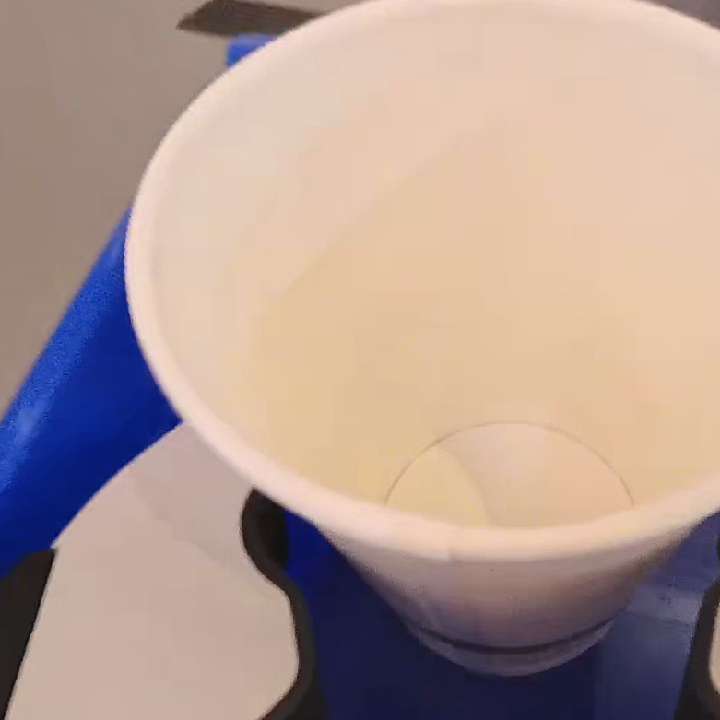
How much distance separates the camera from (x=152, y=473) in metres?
0.106

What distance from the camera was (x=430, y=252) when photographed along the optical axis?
0.123m

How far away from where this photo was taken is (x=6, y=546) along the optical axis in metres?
0.113

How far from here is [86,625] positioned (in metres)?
0.083

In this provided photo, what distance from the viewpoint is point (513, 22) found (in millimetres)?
103

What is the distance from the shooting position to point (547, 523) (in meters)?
0.138
